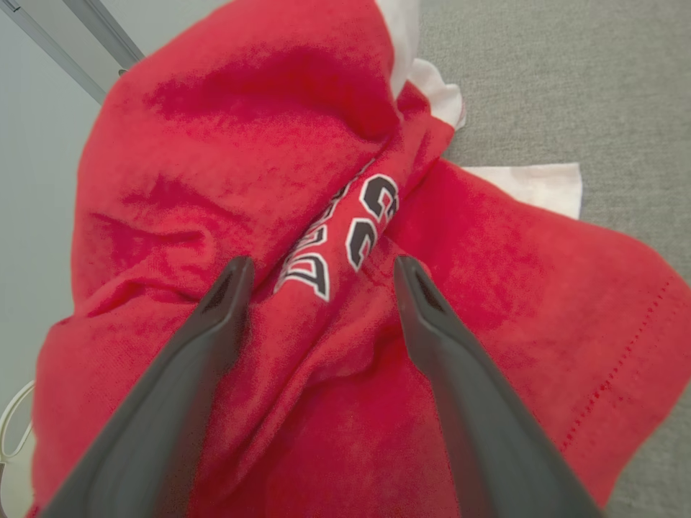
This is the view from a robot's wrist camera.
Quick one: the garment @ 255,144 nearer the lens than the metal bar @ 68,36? yes
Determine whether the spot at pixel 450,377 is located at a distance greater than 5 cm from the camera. yes
